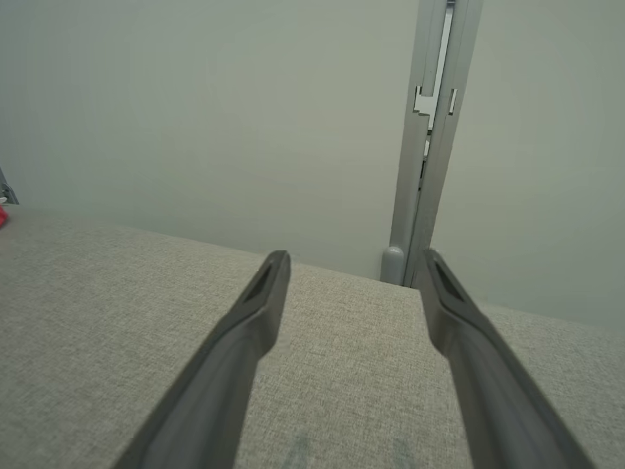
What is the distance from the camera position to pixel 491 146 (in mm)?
409

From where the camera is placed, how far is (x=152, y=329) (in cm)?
20.8

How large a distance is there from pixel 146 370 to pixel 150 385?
0.011 metres

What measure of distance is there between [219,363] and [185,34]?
53.4cm

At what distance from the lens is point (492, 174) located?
0.425 m

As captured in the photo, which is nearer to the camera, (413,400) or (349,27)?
(413,400)

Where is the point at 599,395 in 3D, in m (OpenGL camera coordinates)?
(0.165, -0.093, -0.165)

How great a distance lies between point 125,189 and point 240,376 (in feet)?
2.267

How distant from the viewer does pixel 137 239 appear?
1.063 feet

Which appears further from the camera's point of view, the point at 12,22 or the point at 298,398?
the point at 12,22

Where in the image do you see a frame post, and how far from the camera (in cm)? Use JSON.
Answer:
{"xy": [426, 163], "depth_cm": 45.4}

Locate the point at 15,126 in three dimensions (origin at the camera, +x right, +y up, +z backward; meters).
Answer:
(-0.597, 0.217, -0.669)

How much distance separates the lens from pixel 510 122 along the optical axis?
388 millimetres

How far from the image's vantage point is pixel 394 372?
0.181 meters

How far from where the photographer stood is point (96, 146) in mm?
626

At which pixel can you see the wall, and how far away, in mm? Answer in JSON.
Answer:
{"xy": [186, 131], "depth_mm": 546}

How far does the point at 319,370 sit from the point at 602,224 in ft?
1.511

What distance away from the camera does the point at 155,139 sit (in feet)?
1.885

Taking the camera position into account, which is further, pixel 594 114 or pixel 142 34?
pixel 142 34
